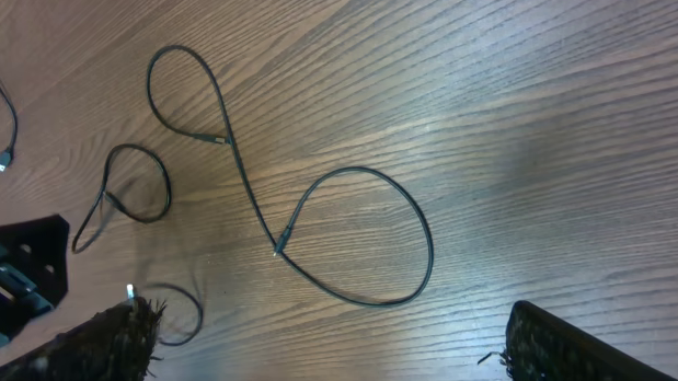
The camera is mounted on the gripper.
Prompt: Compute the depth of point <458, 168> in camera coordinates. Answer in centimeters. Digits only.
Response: 31.3

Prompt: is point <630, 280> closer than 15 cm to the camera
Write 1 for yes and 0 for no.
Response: 0

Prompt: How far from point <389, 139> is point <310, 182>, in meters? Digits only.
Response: 0.097

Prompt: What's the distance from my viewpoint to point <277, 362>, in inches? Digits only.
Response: 18.3

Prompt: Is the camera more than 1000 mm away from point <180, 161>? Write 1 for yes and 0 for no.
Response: 0

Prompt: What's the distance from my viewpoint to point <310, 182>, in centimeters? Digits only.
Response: 37.6

